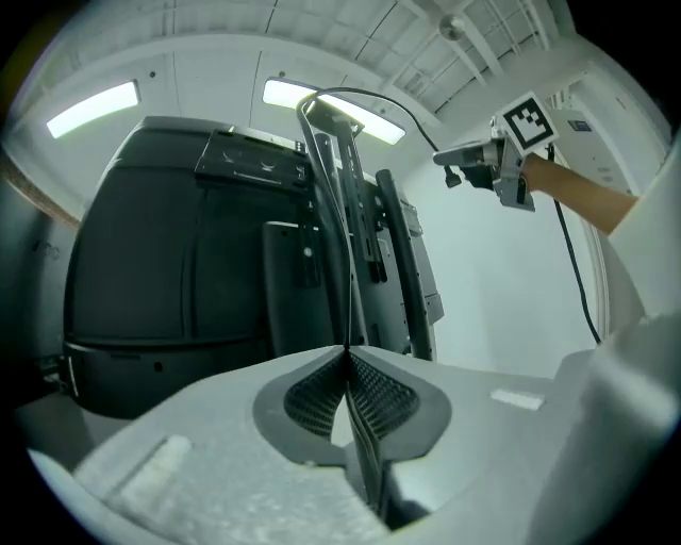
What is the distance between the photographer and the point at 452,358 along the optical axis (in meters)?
1.232

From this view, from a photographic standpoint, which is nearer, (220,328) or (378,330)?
(220,328)

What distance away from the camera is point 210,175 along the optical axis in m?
0.184

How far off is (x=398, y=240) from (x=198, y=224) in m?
0.417

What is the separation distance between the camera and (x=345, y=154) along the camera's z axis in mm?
384

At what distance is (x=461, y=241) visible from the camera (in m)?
1.199

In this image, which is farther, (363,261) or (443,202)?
(443,202)

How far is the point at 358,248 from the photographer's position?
32.3 cm

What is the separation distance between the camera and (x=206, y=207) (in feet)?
0.752

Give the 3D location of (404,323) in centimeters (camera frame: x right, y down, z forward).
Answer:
(17.3, 15.2, 41.9)

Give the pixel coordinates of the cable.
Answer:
(367,92)

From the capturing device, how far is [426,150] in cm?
139.0

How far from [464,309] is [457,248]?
1.761ft

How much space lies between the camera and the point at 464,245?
117.8 centimetres

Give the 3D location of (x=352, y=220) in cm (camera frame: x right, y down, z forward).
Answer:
(2.2, -10.3, 33.6)

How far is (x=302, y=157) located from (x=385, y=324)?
429 millimetres

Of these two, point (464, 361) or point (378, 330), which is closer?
point (378, 330)

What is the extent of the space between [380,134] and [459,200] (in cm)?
89.8
